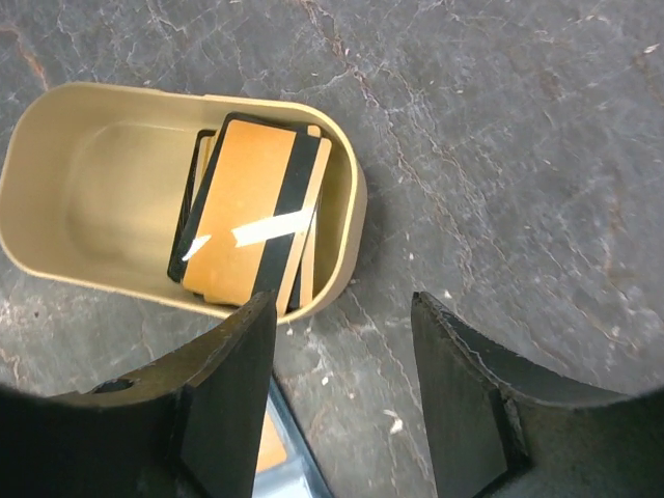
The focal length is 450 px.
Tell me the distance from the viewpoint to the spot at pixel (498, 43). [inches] 9.0 in.
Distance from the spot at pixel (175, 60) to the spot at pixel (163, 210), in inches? 3.6 in.
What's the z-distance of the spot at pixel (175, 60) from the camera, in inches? 10.8 in.
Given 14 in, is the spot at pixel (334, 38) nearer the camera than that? Yep.
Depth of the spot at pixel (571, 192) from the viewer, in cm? 21.3 cm.
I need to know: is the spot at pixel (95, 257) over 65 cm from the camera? Nope.
